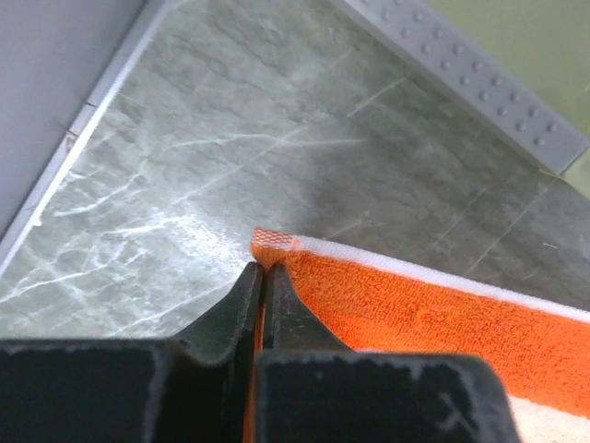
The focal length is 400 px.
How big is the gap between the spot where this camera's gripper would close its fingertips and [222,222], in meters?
0.07

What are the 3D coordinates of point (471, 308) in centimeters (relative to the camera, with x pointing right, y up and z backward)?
(7.6, -3.7, -17.2)

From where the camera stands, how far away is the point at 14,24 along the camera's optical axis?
143 mm

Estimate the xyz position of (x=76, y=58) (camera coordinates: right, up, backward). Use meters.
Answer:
(-0.108, 0.080, -0.192)

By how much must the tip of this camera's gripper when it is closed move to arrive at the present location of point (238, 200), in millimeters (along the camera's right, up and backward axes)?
(-19, 29, -52)

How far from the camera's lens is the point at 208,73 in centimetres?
18.5

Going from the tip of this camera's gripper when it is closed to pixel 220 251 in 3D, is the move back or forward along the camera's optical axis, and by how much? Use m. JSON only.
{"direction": "forward", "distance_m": 0.060}

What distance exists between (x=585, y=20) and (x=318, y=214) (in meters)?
0.14

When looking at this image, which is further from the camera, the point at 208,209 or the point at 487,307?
the point at 208,209

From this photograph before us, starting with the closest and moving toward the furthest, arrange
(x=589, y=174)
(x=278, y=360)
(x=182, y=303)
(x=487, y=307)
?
(x=278, y=360) < (x=589, y=174) < (x=487, y=307) < (x=182, y=303)

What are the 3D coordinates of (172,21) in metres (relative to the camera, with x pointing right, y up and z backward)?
(-0.056, 0.091, -0.179)

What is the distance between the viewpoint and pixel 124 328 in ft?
0.74

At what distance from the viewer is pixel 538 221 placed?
193 millimetres

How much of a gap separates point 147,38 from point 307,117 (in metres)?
0.09

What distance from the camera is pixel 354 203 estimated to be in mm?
197

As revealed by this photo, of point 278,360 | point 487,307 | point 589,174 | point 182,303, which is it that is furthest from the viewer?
point 182,303

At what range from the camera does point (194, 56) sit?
0.18m

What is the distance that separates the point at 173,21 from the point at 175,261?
118 mm

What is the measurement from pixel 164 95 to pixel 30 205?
135mm

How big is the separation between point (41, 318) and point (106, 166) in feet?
0.34

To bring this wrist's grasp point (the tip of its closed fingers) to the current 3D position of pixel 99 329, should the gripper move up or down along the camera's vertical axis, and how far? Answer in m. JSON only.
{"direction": "down", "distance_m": 0.044}

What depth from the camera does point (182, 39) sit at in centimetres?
18.1

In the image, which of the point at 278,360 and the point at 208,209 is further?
the point at 208,209

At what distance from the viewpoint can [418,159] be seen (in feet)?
0.62

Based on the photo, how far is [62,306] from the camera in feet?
0.74

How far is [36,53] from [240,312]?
15.1 centimetres

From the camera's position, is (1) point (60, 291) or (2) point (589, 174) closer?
(2) point (589, 174)
